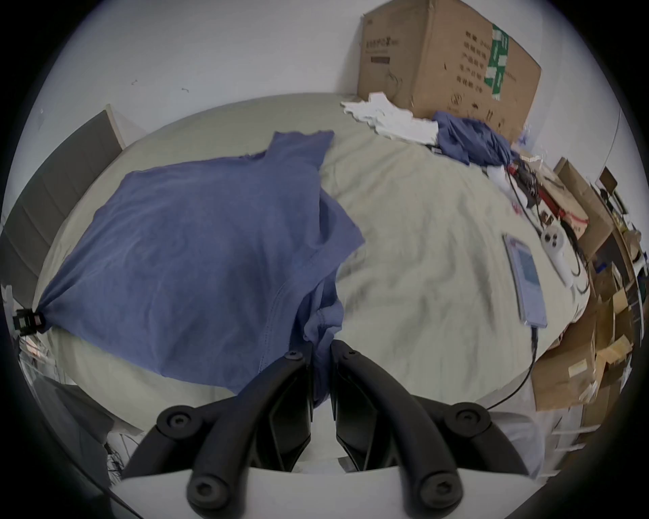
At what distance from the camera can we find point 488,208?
25.6cm

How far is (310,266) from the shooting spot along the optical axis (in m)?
0.163

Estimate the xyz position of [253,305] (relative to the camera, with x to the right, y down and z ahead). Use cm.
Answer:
(-6.0, 3.8, 15.3)

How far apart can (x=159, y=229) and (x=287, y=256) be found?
0.196 m

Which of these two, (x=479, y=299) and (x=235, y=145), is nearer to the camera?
(x=479, y=299)

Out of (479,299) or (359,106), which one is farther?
(359,106)

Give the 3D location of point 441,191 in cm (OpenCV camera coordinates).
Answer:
(19.3, -11.4, 26.6)

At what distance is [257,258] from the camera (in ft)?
0.571

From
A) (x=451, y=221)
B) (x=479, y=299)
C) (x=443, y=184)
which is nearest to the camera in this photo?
(x=479, y=299)

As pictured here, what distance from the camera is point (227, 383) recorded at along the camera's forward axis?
0.122m

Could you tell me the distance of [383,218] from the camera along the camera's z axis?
0.223 metres

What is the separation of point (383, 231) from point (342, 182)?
10.0 centimetres

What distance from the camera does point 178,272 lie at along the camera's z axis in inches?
6.45

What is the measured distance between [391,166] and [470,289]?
0.235 m

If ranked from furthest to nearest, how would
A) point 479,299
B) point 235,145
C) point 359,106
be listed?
point 359,106, point 235,145, point 479,299

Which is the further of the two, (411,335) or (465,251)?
(465,251)

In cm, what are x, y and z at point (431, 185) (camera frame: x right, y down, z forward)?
(17.7, -12.3, 27.2)

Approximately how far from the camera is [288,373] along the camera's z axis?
70 millimetres

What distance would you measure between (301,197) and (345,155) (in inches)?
6.42

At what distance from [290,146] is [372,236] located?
227 mm

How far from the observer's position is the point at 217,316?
14.7 centimetres

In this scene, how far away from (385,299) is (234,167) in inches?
11.33

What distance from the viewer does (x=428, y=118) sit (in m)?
0.410
